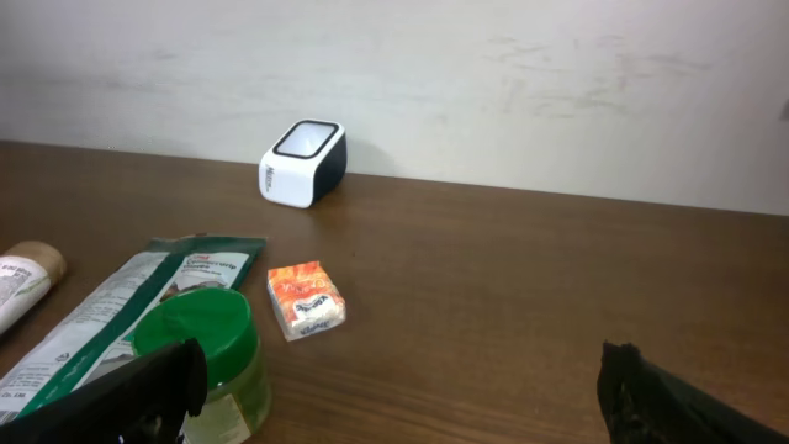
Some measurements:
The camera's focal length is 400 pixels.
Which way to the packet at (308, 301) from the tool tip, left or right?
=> Left
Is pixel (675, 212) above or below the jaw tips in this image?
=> Above
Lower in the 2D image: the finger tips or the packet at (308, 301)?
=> The finger tips
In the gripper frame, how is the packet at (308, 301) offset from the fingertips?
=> Left 71 millimetres, down 131 millimetres, forward 207 millimetres
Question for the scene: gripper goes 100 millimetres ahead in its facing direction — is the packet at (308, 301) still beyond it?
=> Yes
